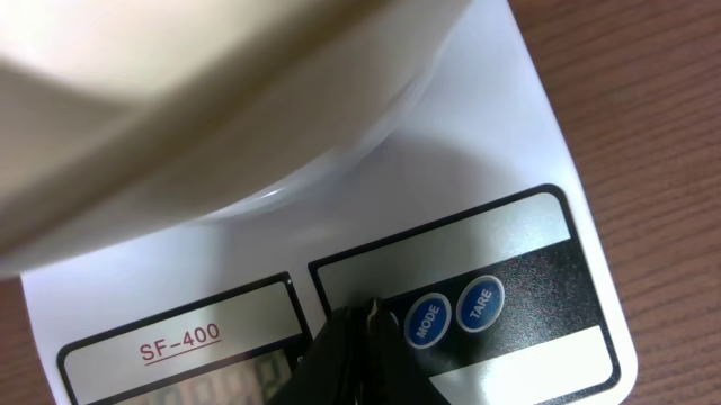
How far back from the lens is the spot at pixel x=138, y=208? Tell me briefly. Its depth is about 4.0 inches.
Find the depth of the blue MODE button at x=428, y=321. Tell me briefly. I'd estimate 3.7 inches.
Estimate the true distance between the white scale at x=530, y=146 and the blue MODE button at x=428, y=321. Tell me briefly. 2.0 inches or so.
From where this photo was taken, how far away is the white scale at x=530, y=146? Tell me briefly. Somewhere near 3.6 inches.
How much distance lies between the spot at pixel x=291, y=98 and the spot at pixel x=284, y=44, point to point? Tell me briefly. Around 0.7 inches.
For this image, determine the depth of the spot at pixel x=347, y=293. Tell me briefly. It's about 3.7 inches away.
